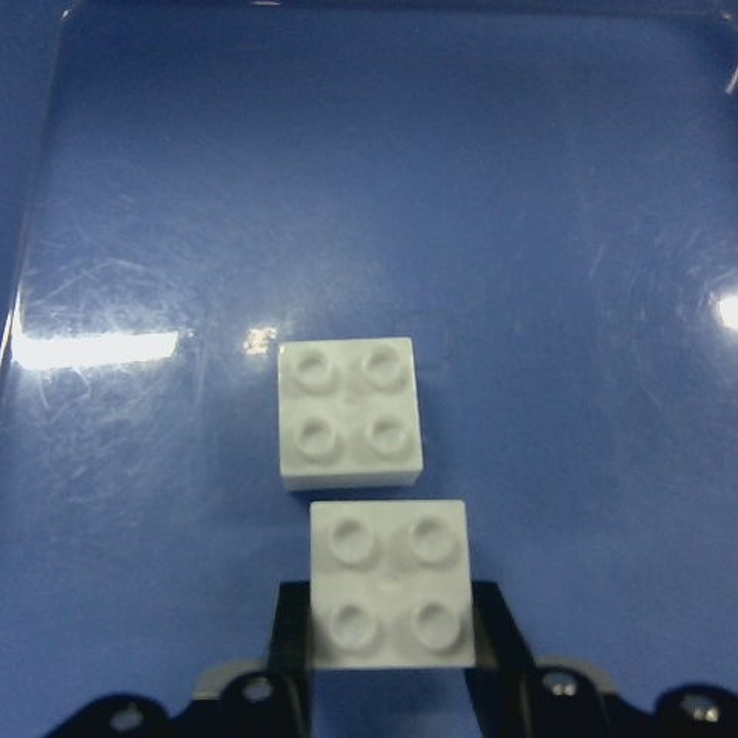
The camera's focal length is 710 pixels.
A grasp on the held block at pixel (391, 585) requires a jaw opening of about 32 millimetres.
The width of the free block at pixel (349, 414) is 31 millimetres.
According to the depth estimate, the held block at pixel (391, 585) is 144 millimetres from the camera.
